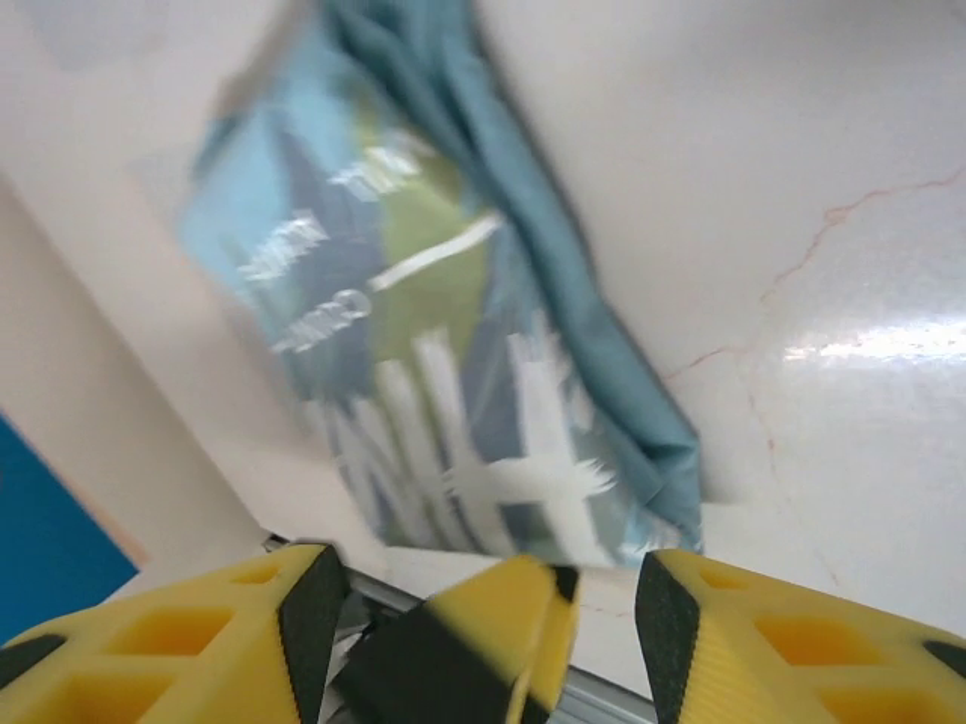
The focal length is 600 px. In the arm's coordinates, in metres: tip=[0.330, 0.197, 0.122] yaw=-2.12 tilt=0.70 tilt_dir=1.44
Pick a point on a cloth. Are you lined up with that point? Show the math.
Cloth: pixel (378, 207)
Spot straight below the gripper: (738, 270)
Gap right in the picture ≈ -0.100 m
Gap up in the picture ≈ 0.001 m
Picture right, in the arm's axes = (cos(yaw), sin(yaw)) = (cos(-2.12), sin(-2.12)) = (-0.522, -0.853)
Picture up, in the arm's axes = (-sin(yaw), cos(yaw)) = (0.853, -0.522)
Move = gap right * picture right + gap up * picture up = -0.100 * (-0.522, -0.853) + 0.001 * (0.853, -0.522) = (0.053, 0.085) m
Goal = tip + move = (0.330, 0.197) + (0.053, 0.085) = (0.383, 0.282) m
Distance to move = sqrt(0.053^2 + 0.085^2) = 0.100 m
Lined up (within 0.02 m)? 0.100 >= 0.02, so no
